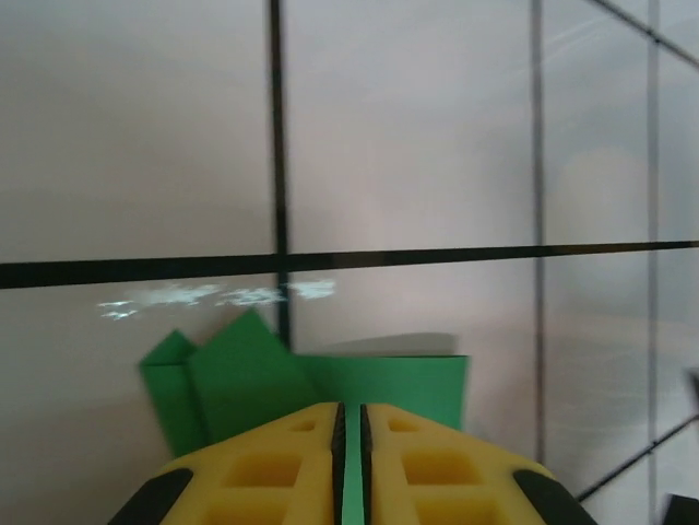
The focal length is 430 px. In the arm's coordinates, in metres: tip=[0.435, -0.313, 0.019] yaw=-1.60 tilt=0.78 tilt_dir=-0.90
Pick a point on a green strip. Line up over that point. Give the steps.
Green strip: pixel (353, 498)
Where the gripper would land: (328, 410)
Gap right in the picture ~ 0.006 m
Gap up in the picture ~ -0.022 m
Picture right, in the arm's axes = (cos(yaw), sin(yaw)) = (cos(-1.60), sin(-1.60)) = (-0.029, -1.000)
Picture up, in the arm's axes = (-sin(yaw), cos(yaw)) = (1.000, -0.029)
Move = gap right * picture right + gap up * picture up = 0.006 * (-0.029, -1.000) + (-0.022) * (1.000, -0.029) = (-0.022, -0.005) m
Goal = tip + move = (0.435, -0.313) + (-0.022, -0.005) = (0.413, -0.318) m
Distance to move = sqrt((-0.022)**2 + (-0.005)**2) = 0.023 m
Lined up to begin with (within 0.02 m)? 0.023 >= 0.02, so no
